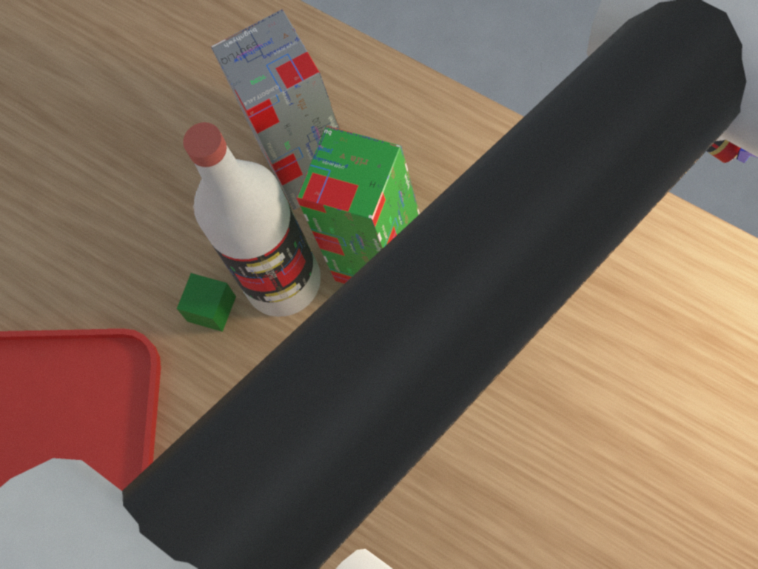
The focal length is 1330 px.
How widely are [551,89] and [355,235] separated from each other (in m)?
0.945

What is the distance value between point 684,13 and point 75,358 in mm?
802

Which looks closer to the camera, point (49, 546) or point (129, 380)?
point (49, 546)

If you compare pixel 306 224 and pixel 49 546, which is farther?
pixel 306 224

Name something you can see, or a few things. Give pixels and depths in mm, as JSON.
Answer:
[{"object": "block", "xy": [206, 301], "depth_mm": 1259}, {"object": "box", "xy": [278, 95], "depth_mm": 1134}]

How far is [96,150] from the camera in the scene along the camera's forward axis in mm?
1378

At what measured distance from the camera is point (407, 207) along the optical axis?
1.193 metres

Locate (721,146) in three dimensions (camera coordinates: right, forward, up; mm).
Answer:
(234, 914, 95)

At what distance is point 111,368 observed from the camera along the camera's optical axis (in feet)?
4.220

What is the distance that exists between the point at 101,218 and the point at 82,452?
0.242m

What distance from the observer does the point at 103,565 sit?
0.458 metres

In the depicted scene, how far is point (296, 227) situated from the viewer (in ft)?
3.874

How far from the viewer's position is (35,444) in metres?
1.270

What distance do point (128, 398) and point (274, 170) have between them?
0.850 feet

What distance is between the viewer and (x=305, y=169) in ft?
4.146

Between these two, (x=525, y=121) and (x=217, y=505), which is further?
(x=525, y=121)

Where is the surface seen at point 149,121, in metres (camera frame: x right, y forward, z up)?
(-0.237, 1.381, 0.169)

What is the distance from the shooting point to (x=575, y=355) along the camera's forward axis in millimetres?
1231
